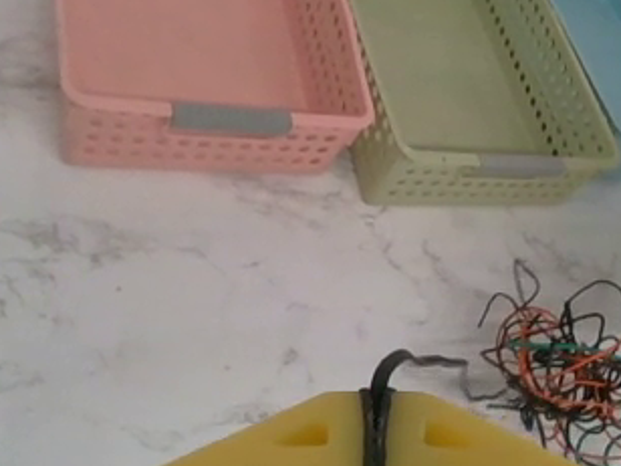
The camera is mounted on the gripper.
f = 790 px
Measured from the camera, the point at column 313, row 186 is 611 mm away.
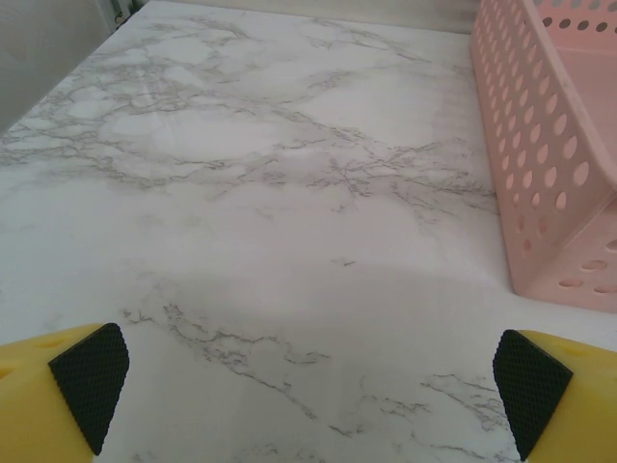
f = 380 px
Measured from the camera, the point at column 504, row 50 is 225 mm away.
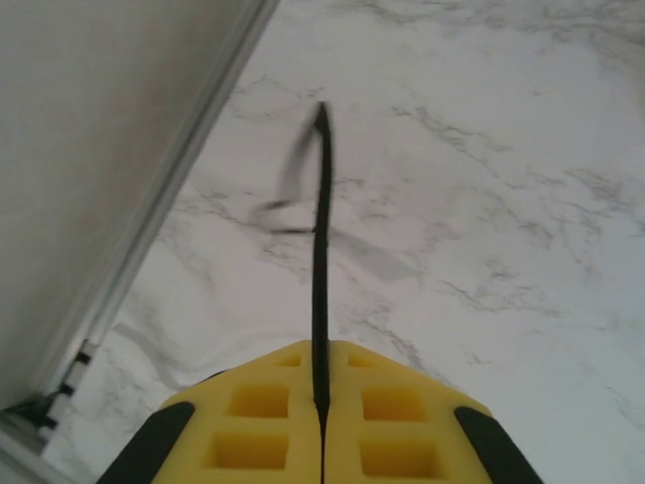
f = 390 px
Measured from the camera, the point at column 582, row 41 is 306 mm away.
